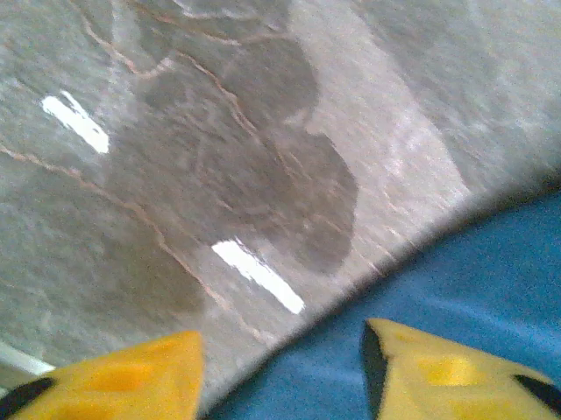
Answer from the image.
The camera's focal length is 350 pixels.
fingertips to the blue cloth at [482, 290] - 5.9 cm to the right, 0.7 cm up and 1.2 cm forward
